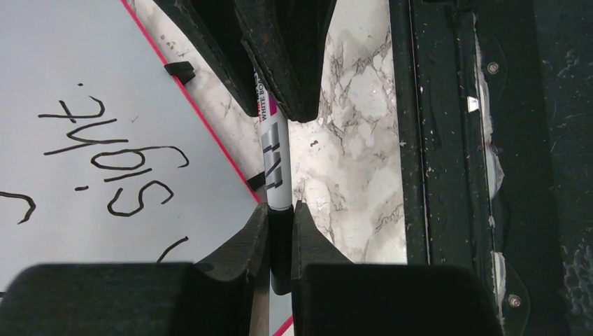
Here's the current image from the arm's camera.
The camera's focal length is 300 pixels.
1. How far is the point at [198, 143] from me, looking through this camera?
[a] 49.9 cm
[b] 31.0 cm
b
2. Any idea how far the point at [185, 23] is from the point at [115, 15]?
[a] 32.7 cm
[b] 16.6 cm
a
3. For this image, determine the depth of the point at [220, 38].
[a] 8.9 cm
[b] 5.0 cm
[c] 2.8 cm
a
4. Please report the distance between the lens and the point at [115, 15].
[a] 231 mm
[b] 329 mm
b
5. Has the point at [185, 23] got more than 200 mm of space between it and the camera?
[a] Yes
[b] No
b
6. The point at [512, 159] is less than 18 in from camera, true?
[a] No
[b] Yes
b
